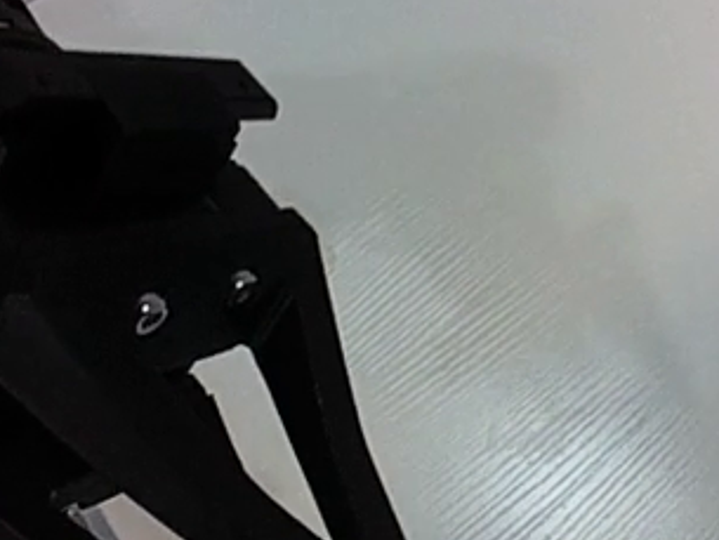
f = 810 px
Give me the depth of the point at 531,62.
(a) 941 mm
(b) 134 mm
(c) 257 mm
(d) 491 mm
-> (d)
need distance the point at 597,27 to the point at 269,519
(a) 465 mm
(b) 971 mm
-> (a)
Need depth of the point at 314,536 from the camera.
(a) 76 mm
(b) 51 mm
(c) 114 mm
(d) 34 mm
-> (c)
Seen from the camera, which is farther off, the point at 597,27 or the point at 104,399?
(a) the point at 104,399
(b) the point at 597,27
-> (b)
So how far away from us is the point at 269,519 in this picture?
(a) 112 mm
(b) 65 mm
-> (a)
